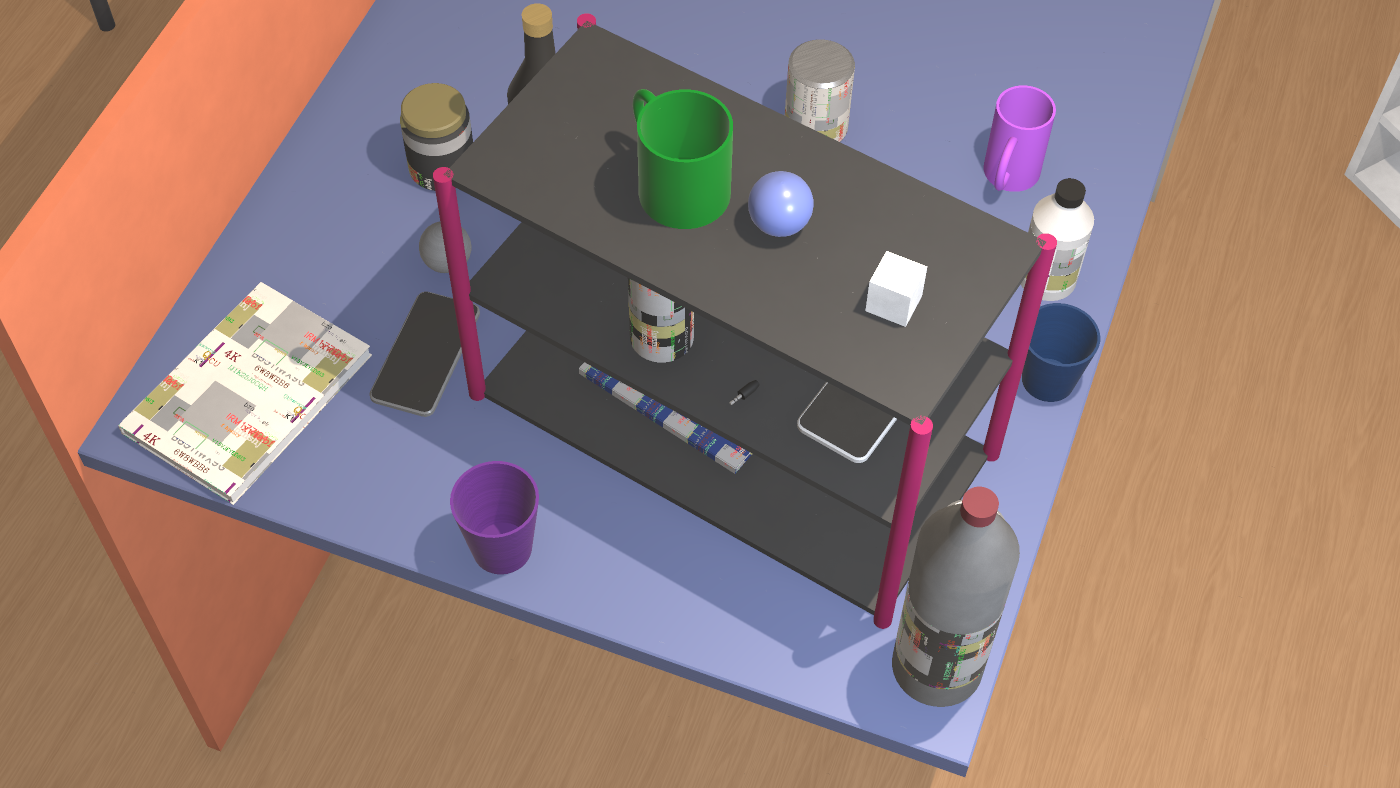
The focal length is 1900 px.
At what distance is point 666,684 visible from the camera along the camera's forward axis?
2.642 metres

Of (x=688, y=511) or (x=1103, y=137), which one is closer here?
(x=688, y=511)

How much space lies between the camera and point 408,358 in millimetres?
2009

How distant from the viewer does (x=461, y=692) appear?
8.637 feet

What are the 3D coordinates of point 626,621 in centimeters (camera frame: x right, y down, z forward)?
(-7.2, 22.2, 185.1)

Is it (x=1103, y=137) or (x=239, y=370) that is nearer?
(x=239, y=370)

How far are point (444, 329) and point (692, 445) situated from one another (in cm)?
30.3

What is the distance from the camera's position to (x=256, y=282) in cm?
207.2

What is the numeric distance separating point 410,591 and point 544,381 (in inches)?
32.33

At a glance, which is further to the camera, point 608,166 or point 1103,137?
point 1103,137

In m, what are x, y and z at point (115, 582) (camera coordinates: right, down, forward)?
(-0.836, 0.270, 2.721)

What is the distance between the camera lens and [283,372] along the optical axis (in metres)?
1.987

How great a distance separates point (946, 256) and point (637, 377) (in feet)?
1.057

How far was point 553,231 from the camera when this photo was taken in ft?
5.463

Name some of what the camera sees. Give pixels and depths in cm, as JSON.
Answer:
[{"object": "plug", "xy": [746, 391], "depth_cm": 177.0}, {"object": "cup", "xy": [496, 512], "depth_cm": 189.2}]

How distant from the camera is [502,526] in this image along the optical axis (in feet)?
6.245

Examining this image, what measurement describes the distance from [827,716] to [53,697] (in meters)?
1.309

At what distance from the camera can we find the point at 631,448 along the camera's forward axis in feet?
6.396
